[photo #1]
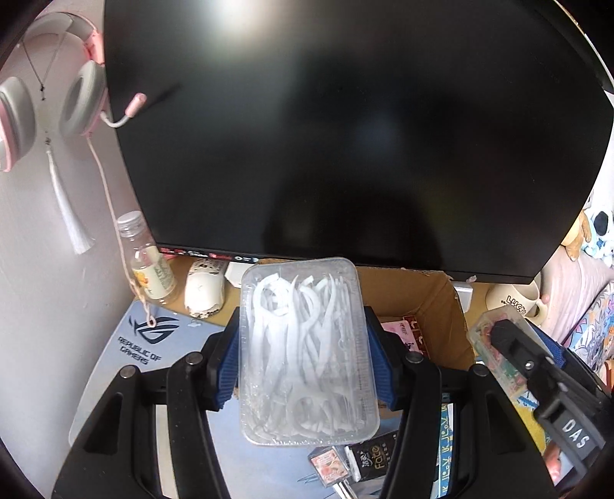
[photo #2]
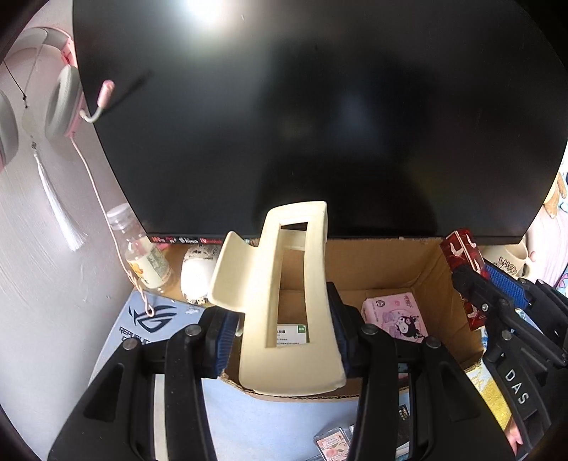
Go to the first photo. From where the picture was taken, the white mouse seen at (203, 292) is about 31.7 cm away.
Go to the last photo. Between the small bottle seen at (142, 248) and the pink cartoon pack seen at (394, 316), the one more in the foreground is the pink cartoon pack.
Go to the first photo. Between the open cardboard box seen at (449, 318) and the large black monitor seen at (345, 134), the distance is 23.3 cm.
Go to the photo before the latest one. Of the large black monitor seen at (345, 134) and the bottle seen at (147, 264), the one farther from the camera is the bottle.
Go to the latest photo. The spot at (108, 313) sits 28.0 cm from the camera.
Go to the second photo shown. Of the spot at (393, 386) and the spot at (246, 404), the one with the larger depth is the spot at (246, 404).
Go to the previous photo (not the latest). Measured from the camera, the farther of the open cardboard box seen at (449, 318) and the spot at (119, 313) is the spot at (119, 313).
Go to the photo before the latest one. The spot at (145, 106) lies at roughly 14.7 cm from the camera.
